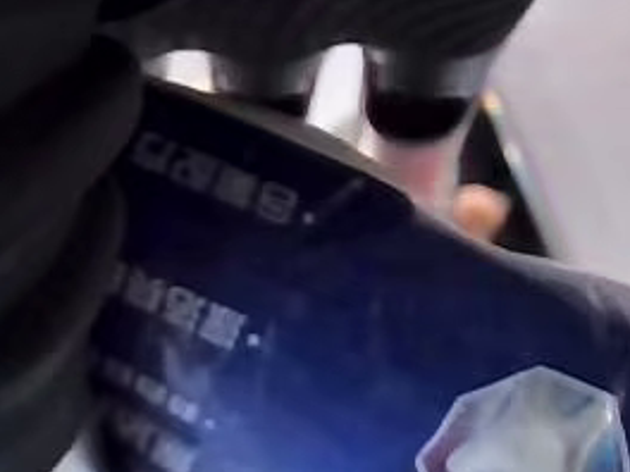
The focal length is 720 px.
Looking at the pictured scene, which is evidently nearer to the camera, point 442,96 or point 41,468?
point 41,468

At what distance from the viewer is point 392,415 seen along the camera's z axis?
3.46 inches

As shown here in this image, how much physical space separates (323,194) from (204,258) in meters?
0.017

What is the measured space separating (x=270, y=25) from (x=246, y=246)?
0.086 feet

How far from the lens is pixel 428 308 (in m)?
0.090

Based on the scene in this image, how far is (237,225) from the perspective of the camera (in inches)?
3.50

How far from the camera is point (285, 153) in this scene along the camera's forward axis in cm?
9.2

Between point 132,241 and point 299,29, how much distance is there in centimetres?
3.3

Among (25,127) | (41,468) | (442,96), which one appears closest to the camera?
(25,127)

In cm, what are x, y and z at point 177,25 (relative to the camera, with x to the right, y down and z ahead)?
(-1.5, -2.3, 8.3)

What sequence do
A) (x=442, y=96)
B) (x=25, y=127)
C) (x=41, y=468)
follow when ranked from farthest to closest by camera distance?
(x=442, y=96), (x=41, y=468), (x=25, y=127)

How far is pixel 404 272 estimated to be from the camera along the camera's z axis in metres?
0.091

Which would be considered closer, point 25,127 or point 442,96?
point 25,127

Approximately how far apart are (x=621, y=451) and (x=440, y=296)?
2.6 centimetres

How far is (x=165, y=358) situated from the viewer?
0.087m

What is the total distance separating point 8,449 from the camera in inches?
2.75

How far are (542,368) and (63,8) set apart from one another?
0.064m

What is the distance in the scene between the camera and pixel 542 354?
8.7cm

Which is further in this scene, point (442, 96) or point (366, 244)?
point (442, 96)

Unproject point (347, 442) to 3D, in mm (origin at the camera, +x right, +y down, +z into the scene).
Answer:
(4, 25, 88)

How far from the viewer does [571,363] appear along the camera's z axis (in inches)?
3.43

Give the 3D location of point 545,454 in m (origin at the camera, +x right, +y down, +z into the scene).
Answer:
(0.026, 0.025, 0.085)
